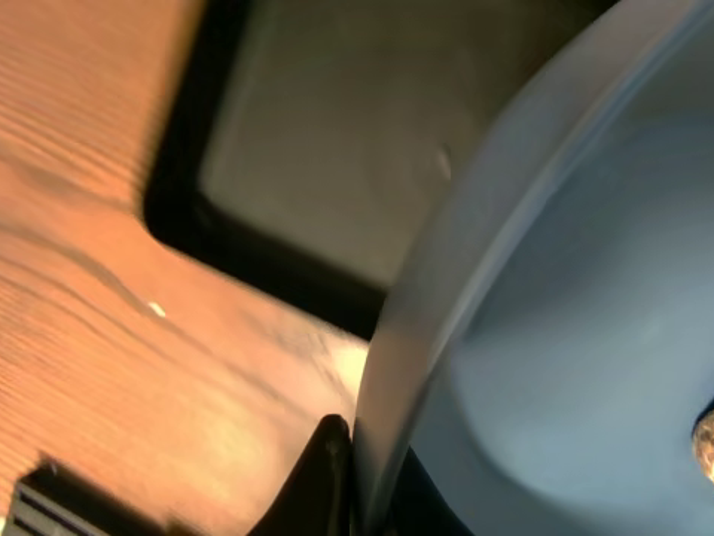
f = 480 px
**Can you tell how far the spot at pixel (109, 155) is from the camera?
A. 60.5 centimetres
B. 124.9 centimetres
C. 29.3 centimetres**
C

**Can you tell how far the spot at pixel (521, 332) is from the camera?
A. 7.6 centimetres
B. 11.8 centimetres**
B

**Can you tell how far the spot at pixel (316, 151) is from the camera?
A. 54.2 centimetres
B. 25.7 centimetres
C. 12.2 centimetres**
B

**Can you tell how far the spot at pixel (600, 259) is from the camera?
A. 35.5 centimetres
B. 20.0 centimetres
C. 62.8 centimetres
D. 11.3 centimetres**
D

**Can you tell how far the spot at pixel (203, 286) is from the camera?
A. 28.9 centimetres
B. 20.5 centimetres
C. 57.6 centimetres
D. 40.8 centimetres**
A

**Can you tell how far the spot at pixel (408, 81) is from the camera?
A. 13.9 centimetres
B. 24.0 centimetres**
B

